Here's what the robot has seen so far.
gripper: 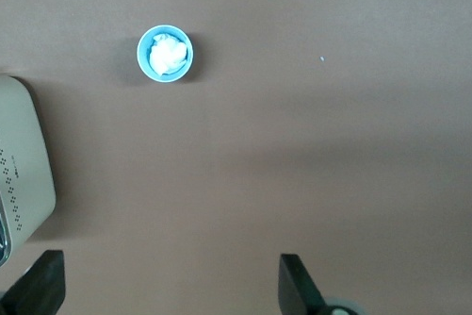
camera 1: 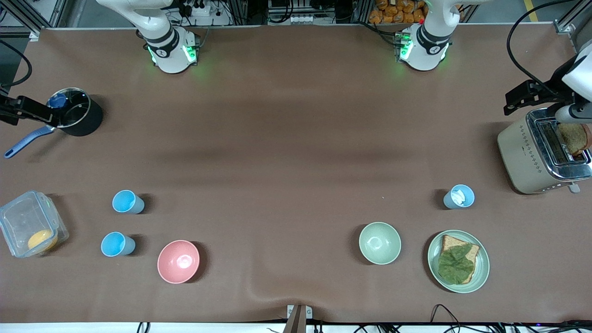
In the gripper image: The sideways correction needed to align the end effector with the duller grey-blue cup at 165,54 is 1.3 in to the left.
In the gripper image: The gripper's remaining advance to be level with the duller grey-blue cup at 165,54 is 15.2 in.
